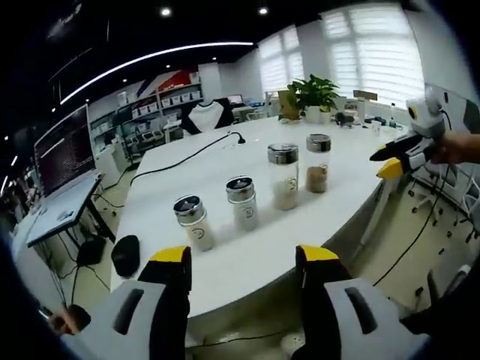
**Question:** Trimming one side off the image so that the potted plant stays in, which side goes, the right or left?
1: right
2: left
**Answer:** 2

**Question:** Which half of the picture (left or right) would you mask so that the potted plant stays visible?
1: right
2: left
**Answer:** 2

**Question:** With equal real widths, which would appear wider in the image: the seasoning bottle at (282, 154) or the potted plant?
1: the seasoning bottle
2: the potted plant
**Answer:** 1

